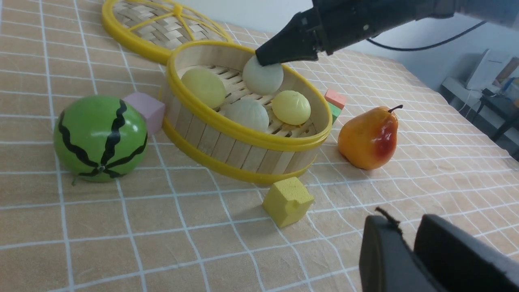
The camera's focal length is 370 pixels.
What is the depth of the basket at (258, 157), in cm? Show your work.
Real size: about 19.5 cm
Edge pixels: (166, 77), (317, 151)
Size in the image = sqrt((317 - 166)^2 + (151 - 77)^2) = 168 px
Depth = focal length * real size / size in the image = 370 * 19.5 / 168 = 42.9 cm
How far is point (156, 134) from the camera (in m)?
0.417
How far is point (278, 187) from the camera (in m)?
0.374
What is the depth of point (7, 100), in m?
0.365
